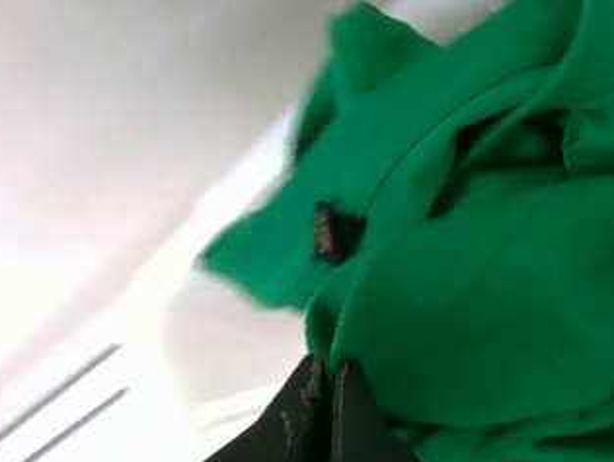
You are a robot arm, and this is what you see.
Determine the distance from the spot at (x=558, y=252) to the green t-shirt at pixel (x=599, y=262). 0.9 cm
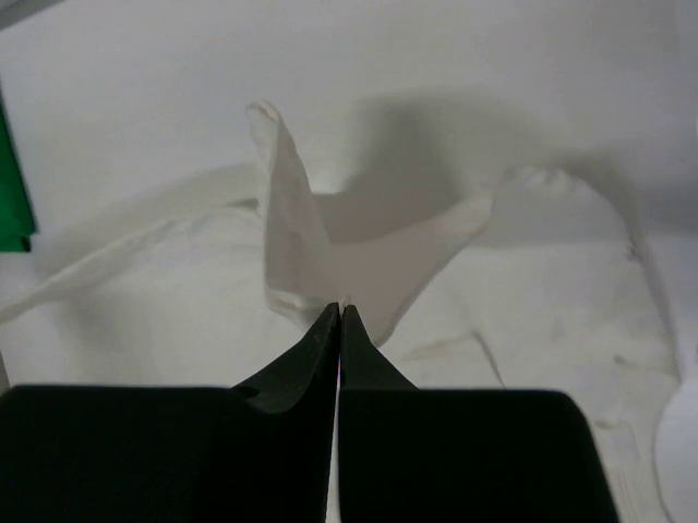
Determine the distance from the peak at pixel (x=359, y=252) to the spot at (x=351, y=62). 14.7 cm
